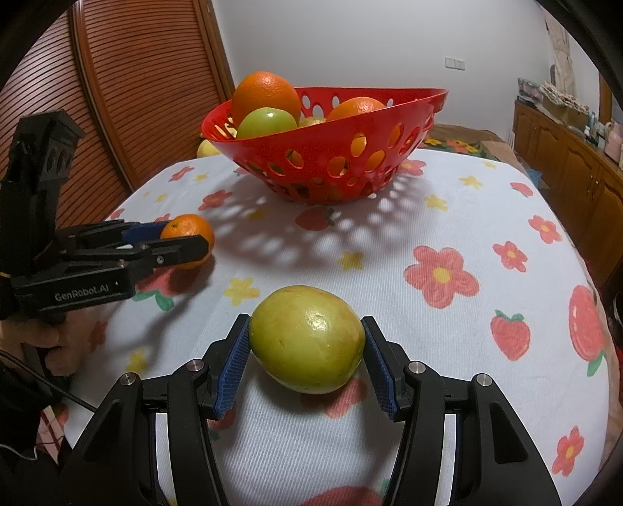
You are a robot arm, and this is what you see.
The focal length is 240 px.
Prompt: What's the distance from my viewpoint to the point at (x=197, y=145)?
(A) 0.223 meters
(B) 0.956 meters
(C) 1.979 meters
(D) 0.462 meters
Response: (B) 0.956 meters

Prompt: What's the distance from my viewpoint to the point at (x=143, y=342)?
(A) 0.043 meters
(B) 0.146 meters
(C) 0.079 meters
Response: (B) 0.146 meters

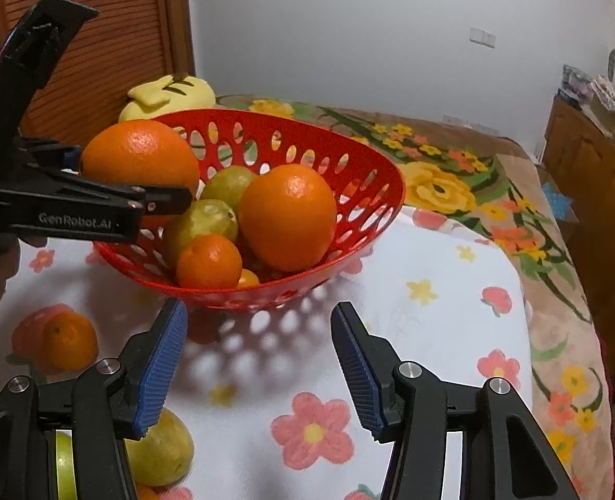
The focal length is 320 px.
Prompt: What's the distance from my viewpoint to the point at (x=353, y=184)?
(A) 0.512 meters
(B) 0.280 meters
Response: (B) 0.280 meters

Prompt: What's the distance from my viewpoint to the point at (x=200, y=69)?
(A) 14.862 meters
(B) 7.604 meters
(C) 3.891 meters
(D) 1.991 meters
Response: (D) 1.991 meters

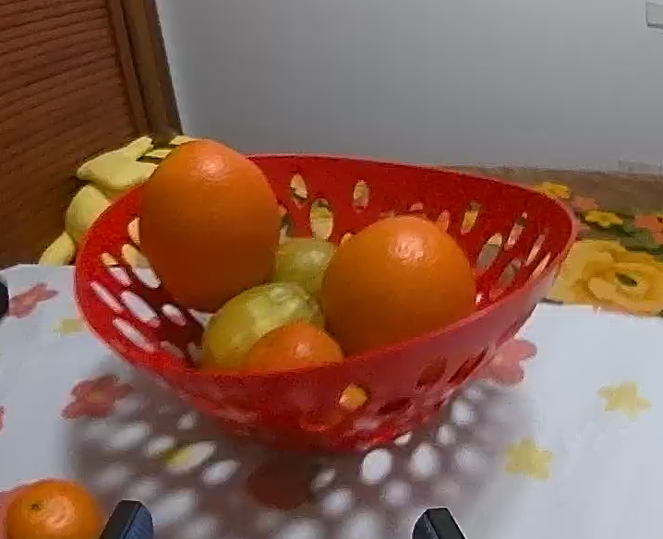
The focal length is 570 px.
Prompt: What's the distance from my viewpoint to the point at (x=203, y=64)?
(A) 2.223 meters
(B) 1.068 meters
Response: (A) 2.223 meters

Prompt: What's the distance from my viewpoint to the point at (x=248, y=488)?
(A) 0.162 meters
(B) 0.248 meters
Response: (B) 0.248 meters

